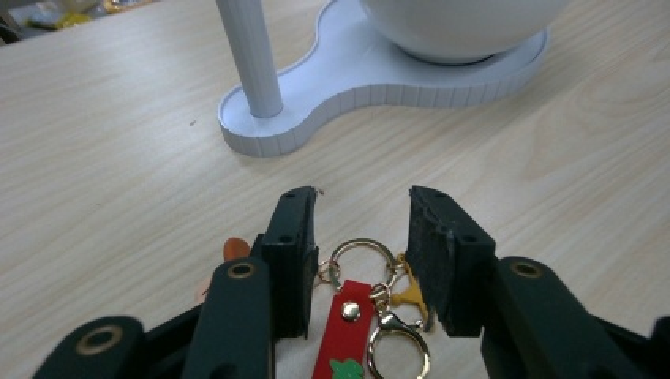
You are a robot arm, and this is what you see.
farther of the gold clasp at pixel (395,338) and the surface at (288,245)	the gold clasp at pixel (395,338)
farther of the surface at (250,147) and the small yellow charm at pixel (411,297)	the surface at (250,147)
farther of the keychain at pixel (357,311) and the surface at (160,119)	the surface at (160,119)
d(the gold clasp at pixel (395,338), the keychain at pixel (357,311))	1.8 cm
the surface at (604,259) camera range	14.8 cm
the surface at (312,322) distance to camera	13.7 cm
